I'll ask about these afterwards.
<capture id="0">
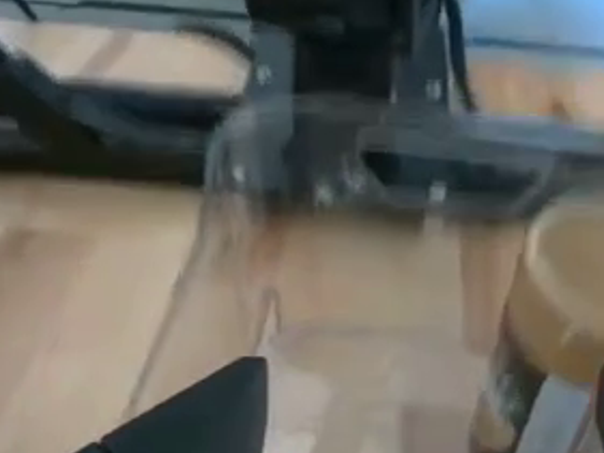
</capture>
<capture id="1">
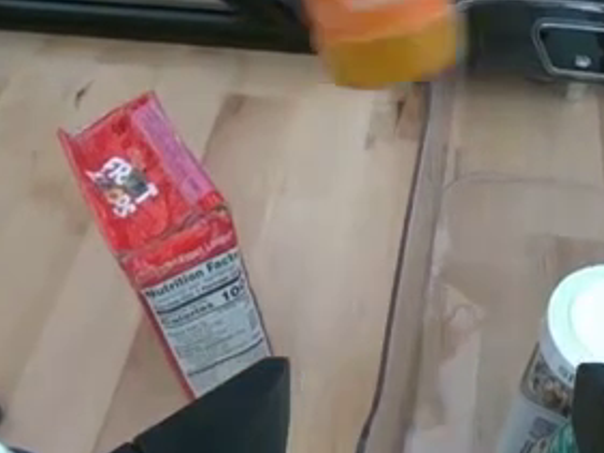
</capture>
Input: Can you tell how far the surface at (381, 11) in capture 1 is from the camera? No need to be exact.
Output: Maybe 20 cm.
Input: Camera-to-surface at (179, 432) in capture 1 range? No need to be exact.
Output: It's roughly 8 cm from the lens.
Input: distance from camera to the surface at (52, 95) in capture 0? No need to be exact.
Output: 38 cm, roughly.
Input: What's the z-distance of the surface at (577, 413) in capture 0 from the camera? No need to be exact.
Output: 18 cm.
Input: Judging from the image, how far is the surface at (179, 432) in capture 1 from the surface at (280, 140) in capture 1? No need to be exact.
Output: Somewhere around 35 cm.
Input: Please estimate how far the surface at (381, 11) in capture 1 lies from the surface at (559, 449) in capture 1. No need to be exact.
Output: approx 14 cm
